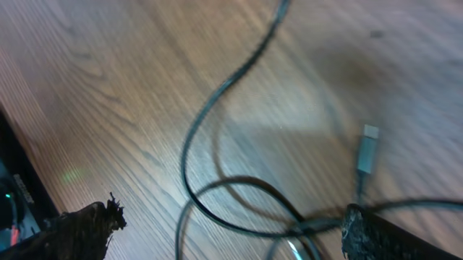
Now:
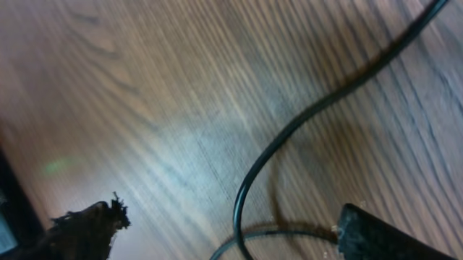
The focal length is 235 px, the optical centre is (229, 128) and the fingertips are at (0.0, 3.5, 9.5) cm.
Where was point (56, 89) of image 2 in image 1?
[66, 109]
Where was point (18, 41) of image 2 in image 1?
[38, 77]
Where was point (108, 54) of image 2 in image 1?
[98, 77]
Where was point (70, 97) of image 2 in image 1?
[76, 113]
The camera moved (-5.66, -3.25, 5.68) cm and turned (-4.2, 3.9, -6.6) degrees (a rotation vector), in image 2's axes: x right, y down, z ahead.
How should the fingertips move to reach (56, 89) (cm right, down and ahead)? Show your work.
In image 1: (66, 109)
Lens distortion: small
With the camera's turn undone = (66, 109) rotated by (4.2, -3.9, 6.6) degrees = (44, 69)
Disparity in y = 69 - 89 = -20 px
Pixels from centre = 69 - 128 = -59 px
Depth = (focal length * move down - pixels from centre * move ahead) / disparity = (235 * (-3.25) - (-59) * 5.68) / (-20) = (-763.75 - (-335.12)) / (-20) = -428.63 / (-20) = 21.4 cm
Right of the camera: about -15.9 cm
Down from the camera: about -3.6 cm
Offset = (right, down, depth) - fingertips = (-15.9, -3.6, 21.4) - (0.0, 3.5, 9.5) = (-15.9, -7.1, 11.9) cm
Between the fingers? no
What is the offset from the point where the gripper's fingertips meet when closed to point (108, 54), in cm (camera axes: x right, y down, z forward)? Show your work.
In image 1: (98, 77)
Lens distortion: small
With the camera's turn undone = (98, 77) rotated by (4.2, -3.9, 6.6) degrees = (81, 39)
Disparity in x = 81 - 108 = -27 px
Pixels from centre = 81 - 229 = -148 px
Depth = (focal length * move right - pixels from centre * move ahead) / disparity = (235 * (-5.66) - (-148) * 5.68) / (-27) = (-1330.1 - (-840.64)) / (-27) = -489.46 / (-27) = 18.1 cm
Right of the camera = (x - centre x) * depth / focal length = (108 - 229) * 18.1 / 235 = -9.3 cm
Down from the camera = (y - centre y) * depth / focal length = (54 - 128) * 18.1 / 235 = -5.7 cm
Offset = (right, down, depth) - fingertips = (-9.3, -5.7, 18.1) - (0.0, 3.5, 9.5) = (-9.3, -9.2, 8.6) cm
Between the fingers? no
